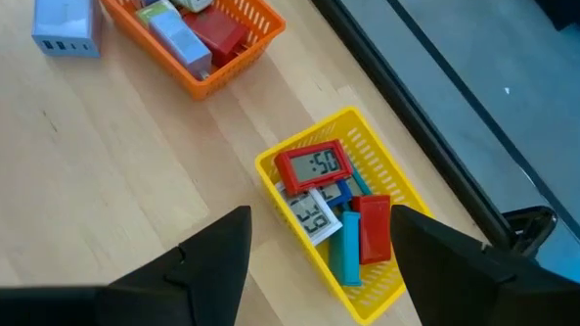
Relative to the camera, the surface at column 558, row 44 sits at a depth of 6.7 ft.
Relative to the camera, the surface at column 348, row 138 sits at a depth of 1.0 ft.
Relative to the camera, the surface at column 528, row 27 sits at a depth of 6.6 ft.
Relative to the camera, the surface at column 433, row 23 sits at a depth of 5.8 ft.
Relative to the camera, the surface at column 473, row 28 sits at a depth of 6.1 ft.
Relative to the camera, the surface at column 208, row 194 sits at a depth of 1.0 ft.
